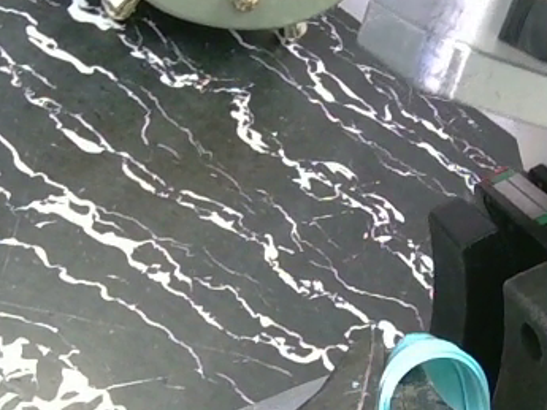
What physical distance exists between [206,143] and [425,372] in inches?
16.37

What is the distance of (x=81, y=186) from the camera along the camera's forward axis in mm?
455

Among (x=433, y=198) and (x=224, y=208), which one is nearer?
(x=224, y=208)

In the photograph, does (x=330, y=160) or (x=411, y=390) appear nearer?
(x=411, y=390)

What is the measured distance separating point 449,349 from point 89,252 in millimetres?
325

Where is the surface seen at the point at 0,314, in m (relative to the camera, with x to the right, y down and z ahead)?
(-0.140, 0.058, 0.383)

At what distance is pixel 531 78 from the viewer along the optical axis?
0.368ft

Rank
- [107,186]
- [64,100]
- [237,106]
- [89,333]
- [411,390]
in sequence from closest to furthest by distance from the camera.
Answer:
1. [411,390]
2. [89,333]
3. [107,186]
4. [64,100]
5. [237,106]

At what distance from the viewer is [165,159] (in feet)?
1.627

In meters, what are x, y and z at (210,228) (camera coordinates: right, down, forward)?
(-0.040, 0.017, 0.472)

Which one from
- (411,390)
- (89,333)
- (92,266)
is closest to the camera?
(411,390)

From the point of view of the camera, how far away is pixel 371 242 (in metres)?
0.525

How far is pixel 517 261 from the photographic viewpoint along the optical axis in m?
0.151

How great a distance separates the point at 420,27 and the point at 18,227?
0.348m

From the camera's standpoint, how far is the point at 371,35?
136 millimetres

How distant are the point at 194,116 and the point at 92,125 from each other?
77mm

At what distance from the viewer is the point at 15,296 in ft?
1.283

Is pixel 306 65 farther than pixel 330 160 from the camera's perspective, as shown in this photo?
Yes

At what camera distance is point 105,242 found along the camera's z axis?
0.435 m

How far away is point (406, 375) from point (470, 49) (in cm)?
5.6

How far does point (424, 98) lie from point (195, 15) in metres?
0.242

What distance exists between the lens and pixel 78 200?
0.448 meters

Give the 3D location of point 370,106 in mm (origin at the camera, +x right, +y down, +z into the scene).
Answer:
(90, -90, 634)
